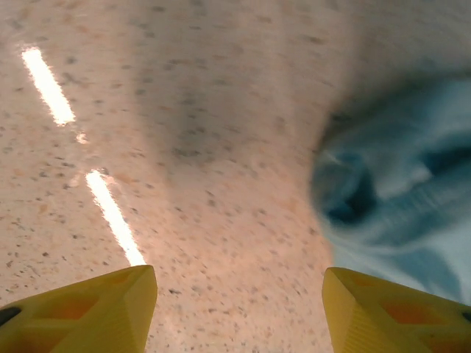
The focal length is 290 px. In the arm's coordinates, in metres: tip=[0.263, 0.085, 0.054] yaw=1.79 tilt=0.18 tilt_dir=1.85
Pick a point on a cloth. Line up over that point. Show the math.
Cloth: pixel (380, 220)
Spot straight below the gripper: (222, 209)
Offset right in the image ~ 0.061 m
Offset up in the image ~ 0.004 m
Image right, in the arm's axes = (cos(yaw), sin(yaw)) = (cos(1.79), sin(1.79)) = (-0.217, 0.976)
Image up, in the arm's axes = (-sin(yaw), cos(yaw)) = (-0.976, -0.217)
Move = offset right * image right + offset up * image up = 0.061 * (-0.217, 0.976) + 0.004 * (-0.976, -0.217) = (-0.017, 0.059) m
Goal = tip + move = (0.263, 0.085) + (-0.017, 0.059) = (0.246, 0.144) m
Distance to move = sqrt((-0.017)**2 + 0.059**2) = 0.061 m
Lined up before the move (within 0.02 m)? 0.061 >= 0.02, so no
